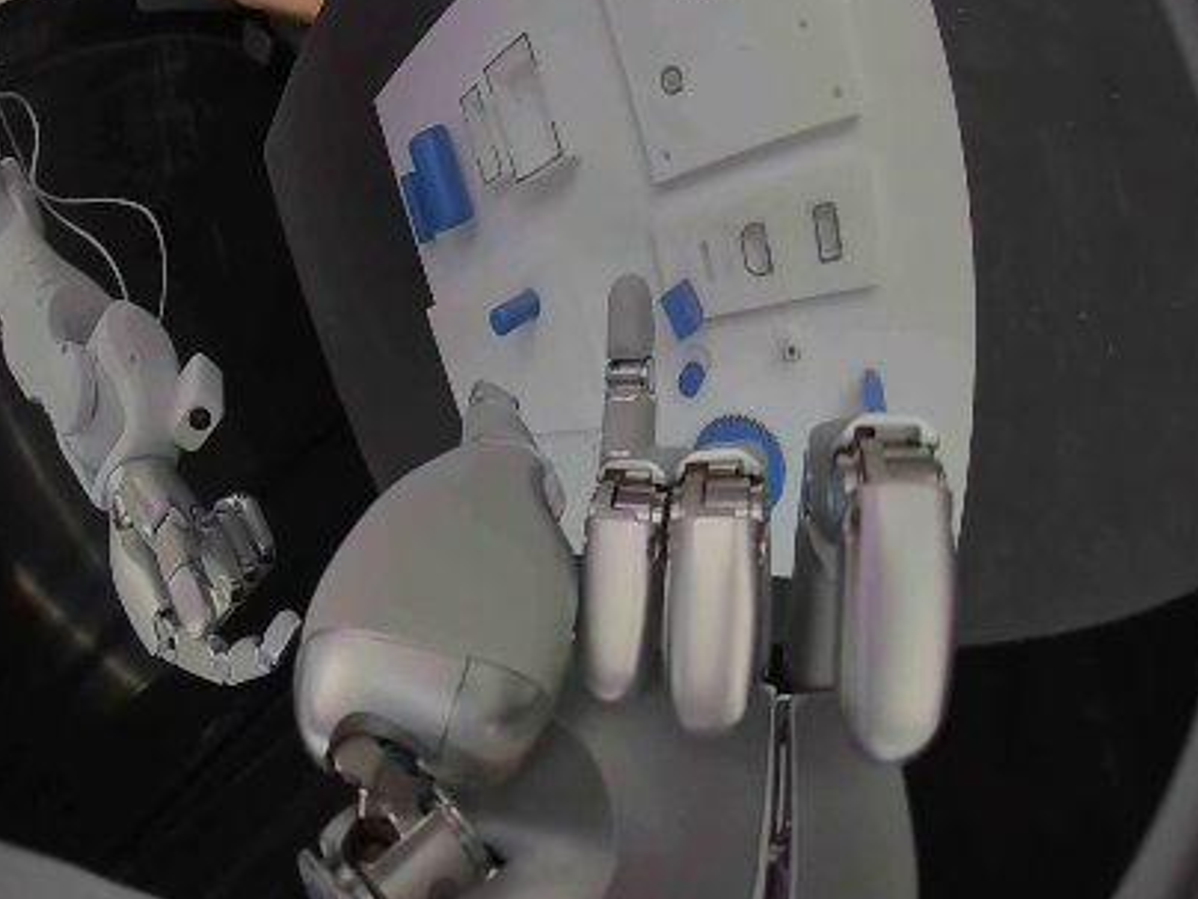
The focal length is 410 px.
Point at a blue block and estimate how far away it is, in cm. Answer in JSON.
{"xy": [443, 191], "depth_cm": 25.2}
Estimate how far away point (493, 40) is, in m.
0.22
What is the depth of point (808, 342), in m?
0.19
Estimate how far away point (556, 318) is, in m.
0.25
